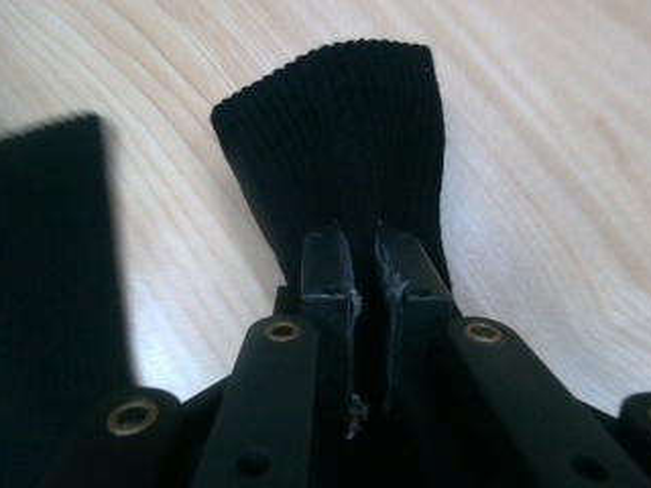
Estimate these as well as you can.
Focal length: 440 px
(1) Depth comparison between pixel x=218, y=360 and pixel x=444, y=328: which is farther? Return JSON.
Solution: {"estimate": "pixel x=218, y=360"}
